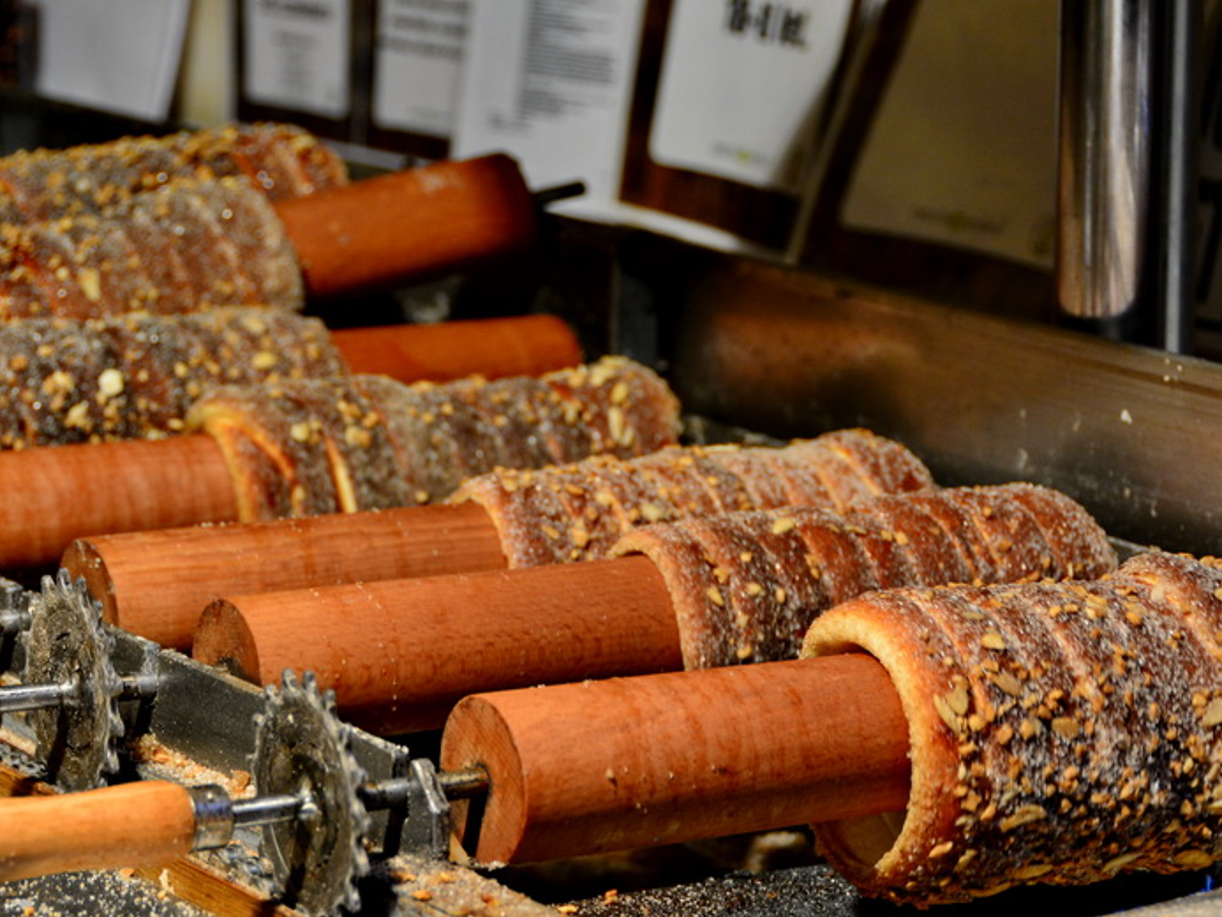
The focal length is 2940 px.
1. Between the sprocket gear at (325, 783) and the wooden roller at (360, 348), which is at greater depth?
the wooden roller
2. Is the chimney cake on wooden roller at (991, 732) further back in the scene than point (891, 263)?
no
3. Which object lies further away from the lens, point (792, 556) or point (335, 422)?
point (335, 422)
